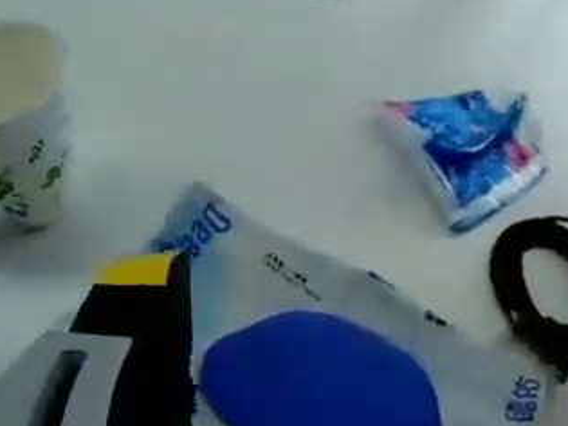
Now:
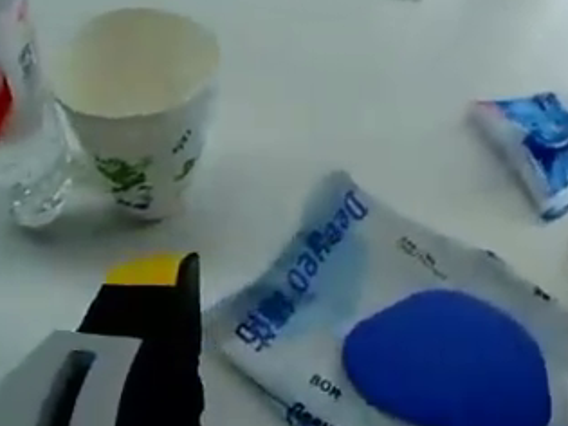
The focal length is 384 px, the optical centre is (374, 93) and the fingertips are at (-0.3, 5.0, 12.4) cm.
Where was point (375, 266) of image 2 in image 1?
[239, 282]
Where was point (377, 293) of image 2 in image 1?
[240, 311]
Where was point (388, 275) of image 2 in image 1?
[253, 292]
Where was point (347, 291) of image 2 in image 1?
[207, 307]
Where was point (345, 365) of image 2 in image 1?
[202, 384]
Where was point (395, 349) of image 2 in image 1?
[259, 372]
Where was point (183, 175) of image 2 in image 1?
[49, 184]
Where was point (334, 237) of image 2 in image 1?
[192, 250]
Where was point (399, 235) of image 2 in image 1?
[265, 251]
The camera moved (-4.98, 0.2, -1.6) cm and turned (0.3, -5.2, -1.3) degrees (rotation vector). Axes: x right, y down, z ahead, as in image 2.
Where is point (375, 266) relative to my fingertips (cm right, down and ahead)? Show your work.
Same point in image 1: (239, 282)
Lens distortion: too large to triangulate
Depth ≈ 17.0 cm
Right of the camera ≈ 0.1 cm
Down from the camera ≈ 8.2 cm
From the fingertips = (right, down, depth) - fingertips = (0.1, 8.2, 17.0) - (-0.3, 5.0, 12.4) = (0.4, 3.2, 4.6) cm
Between the fingers? no
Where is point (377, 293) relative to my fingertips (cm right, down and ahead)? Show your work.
Same point in image 1: (240, 311)
Lens distortion: too large to triangulate
Depth ≈ 16.2 cm
Right of the camera ≈ 0.2 cm
Down from the camera ≈ 9.3 cm
From the fingertips = (right, down, depth) - fingertips = (0.2, 9.3, 16.2) - (-0.3, 5.0, 12.4) = (0.5, 4.3, 3.8) cm
Between the fingers? no
